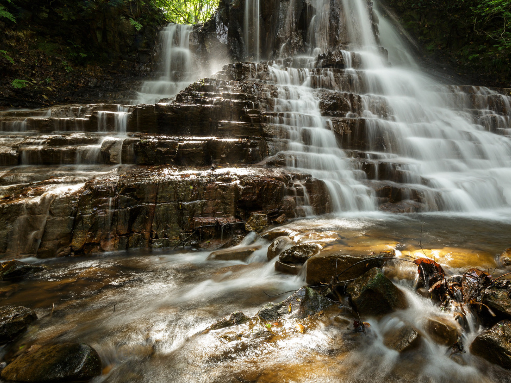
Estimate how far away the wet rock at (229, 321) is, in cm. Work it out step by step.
Edge pixels: (209, 327), (249, 318)
Real span ≈ 39.7 cm
Apparent span = sqrt((249 - 209)^2 + (327 - 318)^2) = 41 px
Focal length ≈ 280 px
Distance from the camera = focal length * real span / apparent span = 280 * 39.7 / 41 = 271.1 cm
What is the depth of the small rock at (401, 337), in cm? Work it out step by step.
Edge pixels: (384, 338), (420, 338)
Real span ≈ 29.6 cm
Apparent span = 420 - 384 = 36 px
Distance from the camera = focal length * real span / apparent span = 280 * 29.6 / 36 = 230.2 cm
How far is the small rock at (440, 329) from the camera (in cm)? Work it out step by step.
Edge pixels: (425, 321), (458, 338)
Real span ≈ 30.3 cm
Apparent span = sqrt((458 - 425)^2 + (338 - 321)^2) = 37 px
Distance from the camera = focal length * real span / apparent span = 280 * 30.3 / 37 = 229.3 cm
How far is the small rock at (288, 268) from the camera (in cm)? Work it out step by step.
Edge pixels: (274, 264), (302, 267)
Real span ≈ 35.6 cm
Apparent span = sqrt((302 - 274)^2 + (267 - 264)^2) = 28 px
Distance from the camera = focal length * real span / apparent span = 280 * 35.6 / 28 = 356.0 cm
